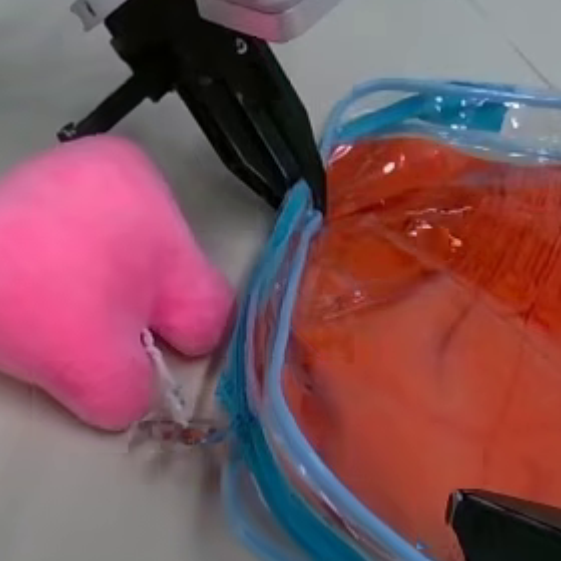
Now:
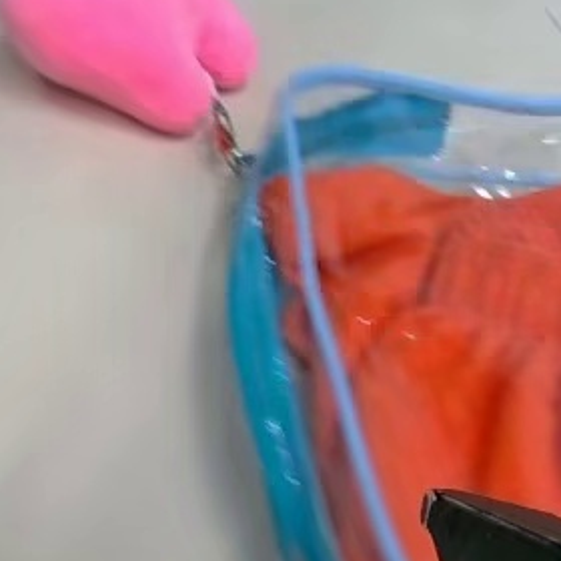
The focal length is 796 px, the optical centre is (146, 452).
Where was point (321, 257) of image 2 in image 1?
moved
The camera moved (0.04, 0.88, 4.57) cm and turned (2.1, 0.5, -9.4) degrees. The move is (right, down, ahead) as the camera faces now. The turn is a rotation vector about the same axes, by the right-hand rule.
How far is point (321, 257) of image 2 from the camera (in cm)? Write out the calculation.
Same point in image 1: it moved, so can't triangulate
Depth ≈ 23.9 cm
